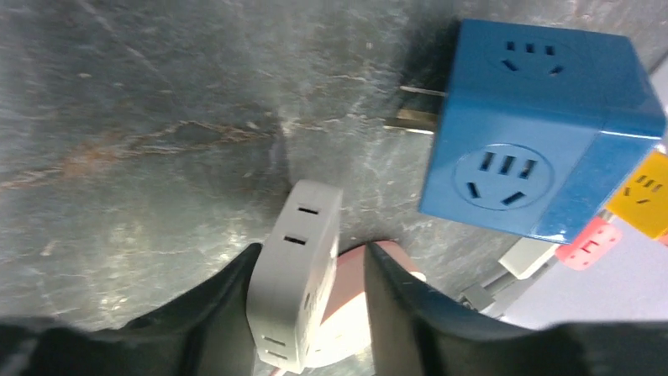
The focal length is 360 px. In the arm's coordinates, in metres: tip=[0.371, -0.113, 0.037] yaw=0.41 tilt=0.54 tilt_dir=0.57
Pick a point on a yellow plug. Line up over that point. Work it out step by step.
Yellow plug: at (639, 201)
Where the gripper would land: (312, 248)
Gap right in the image ≈ 0.308 m
Gap up in the image ≈ -0.105 m, ignoring height (the point only appears above the landing spot because of the viewpoint)
Image right, in the arm's axes = (cos(yaw), sin(yaw)) = (cos(0.41), sin(0.41)) = (0.917, 0.399)
Image up, in the arm's axes = (-sin(yaw), cos(yaw)) = (-0.399, 0.917)
Move = gap right × image right + gap up × image up = 0.308 × (0.917, 0.399) + (-0.105) × (-0.399, 0.917) = (0.324, 0.027) m
Goal = tip + move = (0.371, -0.113) + (0.324, 0.027) = (0.695, -0.086) m
Distance to move = √(0.324² + 0.027²) = 0.325 m
Already lined up (within 0.02 m)? 0.325 ≥ 0.02, so no
